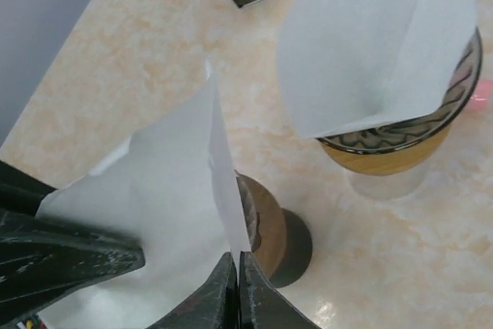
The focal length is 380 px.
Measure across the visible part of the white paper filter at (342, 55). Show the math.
Actual span ≈ 9.3 cm
Endpoints: (277, 55), (461, 55)
Span in the image = 461 - 277 = 184 px
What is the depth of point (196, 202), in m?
0.147
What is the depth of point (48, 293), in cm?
13.9
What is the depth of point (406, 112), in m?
0.186
